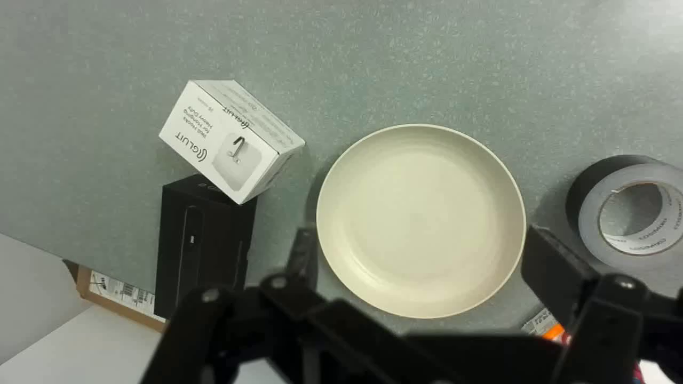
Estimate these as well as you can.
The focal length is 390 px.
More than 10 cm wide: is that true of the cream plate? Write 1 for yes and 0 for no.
1

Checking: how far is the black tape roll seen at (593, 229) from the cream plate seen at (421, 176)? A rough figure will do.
19 cm

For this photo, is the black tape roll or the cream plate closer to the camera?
the black tape roll

